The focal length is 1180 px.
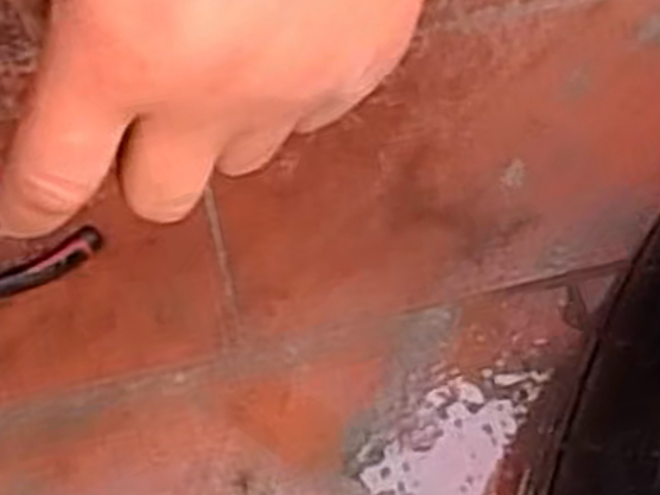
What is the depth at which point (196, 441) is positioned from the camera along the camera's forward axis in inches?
22.06

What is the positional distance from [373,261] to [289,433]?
0.097m

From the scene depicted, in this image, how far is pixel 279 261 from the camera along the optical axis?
0.592 metres

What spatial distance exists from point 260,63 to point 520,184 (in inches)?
14.30

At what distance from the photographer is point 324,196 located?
1.985 feet

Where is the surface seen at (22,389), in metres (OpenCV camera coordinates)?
(-0.147, 0.068, 0.570)

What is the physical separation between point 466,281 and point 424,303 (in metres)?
0.024

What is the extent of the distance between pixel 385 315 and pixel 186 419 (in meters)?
0.109

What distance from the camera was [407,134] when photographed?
0.615 metres

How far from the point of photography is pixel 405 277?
1.934 ft

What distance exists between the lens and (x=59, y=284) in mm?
586

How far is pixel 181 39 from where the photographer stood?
0.812ft

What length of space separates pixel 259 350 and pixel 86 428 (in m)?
0.089

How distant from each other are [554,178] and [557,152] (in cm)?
1.5

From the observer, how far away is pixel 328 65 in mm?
268

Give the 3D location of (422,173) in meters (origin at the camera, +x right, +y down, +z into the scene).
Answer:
(0.048, -0.038, 0.606)

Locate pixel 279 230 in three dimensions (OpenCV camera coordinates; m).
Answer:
(-0.025, -0.008, 0.598)

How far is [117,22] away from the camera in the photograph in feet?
0.806
